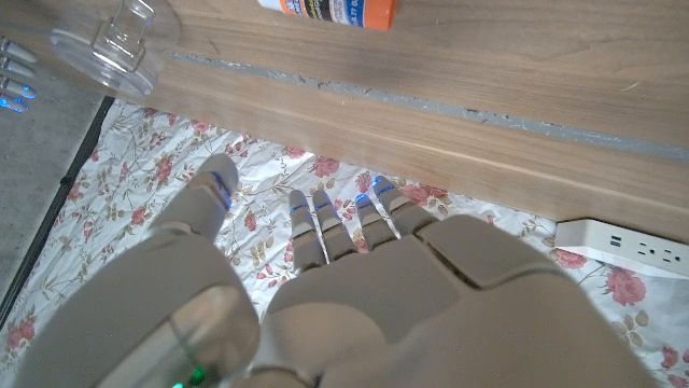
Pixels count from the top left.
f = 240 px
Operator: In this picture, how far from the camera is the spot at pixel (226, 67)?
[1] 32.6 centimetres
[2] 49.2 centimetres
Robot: 1
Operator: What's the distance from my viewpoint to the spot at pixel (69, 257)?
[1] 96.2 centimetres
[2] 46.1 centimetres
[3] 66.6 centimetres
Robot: 3
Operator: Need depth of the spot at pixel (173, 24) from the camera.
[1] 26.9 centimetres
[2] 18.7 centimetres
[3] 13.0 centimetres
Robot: 1
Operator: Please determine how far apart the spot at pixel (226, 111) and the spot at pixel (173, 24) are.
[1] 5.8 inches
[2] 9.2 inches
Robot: 2
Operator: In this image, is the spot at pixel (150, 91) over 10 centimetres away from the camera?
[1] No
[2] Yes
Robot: 2
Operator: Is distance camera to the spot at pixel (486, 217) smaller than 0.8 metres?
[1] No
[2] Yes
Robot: 2
